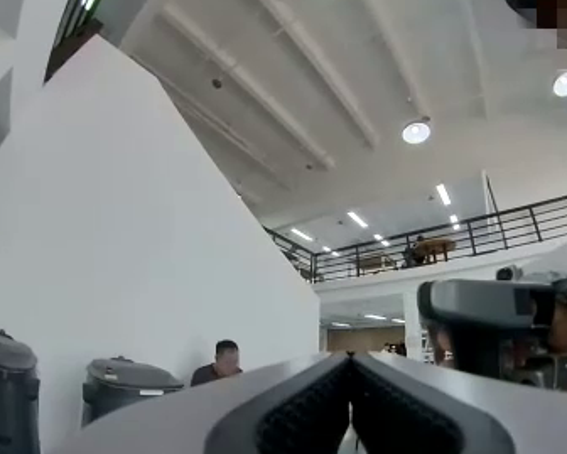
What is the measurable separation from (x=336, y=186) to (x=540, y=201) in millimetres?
5178

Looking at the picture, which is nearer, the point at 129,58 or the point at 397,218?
the point at 129,58

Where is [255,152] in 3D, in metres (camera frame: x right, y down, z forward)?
(-0.784, -1.996, 6.865)

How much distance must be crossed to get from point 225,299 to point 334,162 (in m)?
5.676

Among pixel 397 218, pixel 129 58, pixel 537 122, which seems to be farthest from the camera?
pixel 397 218

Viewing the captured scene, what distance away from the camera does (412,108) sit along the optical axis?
16.720 ft

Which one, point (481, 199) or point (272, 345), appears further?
point (481, 199)

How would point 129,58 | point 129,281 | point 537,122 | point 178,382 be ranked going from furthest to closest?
1. point 537,122
2. point 129,58
3. point 129,281
4. point 178,382

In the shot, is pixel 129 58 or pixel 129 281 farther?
pixel 129 58

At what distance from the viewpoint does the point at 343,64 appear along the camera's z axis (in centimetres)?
456.0

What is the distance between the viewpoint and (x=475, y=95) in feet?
13.771

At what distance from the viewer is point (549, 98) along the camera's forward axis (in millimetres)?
3402

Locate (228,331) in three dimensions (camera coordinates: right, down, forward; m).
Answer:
(-0.584, 1.057, 2.536)

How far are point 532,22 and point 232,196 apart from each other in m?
5.777

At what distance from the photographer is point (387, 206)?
7.230 m

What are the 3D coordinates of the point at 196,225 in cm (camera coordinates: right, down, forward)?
(-86.8, -1.8, 256.9)

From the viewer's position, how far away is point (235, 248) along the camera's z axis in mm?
2874

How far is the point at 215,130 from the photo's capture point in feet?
20.704

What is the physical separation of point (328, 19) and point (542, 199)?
5806mm

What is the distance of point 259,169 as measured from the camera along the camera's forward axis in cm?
752.6

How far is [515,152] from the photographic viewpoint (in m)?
4.178

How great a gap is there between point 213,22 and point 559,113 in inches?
303.25

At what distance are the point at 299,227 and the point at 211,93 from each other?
4.882 m
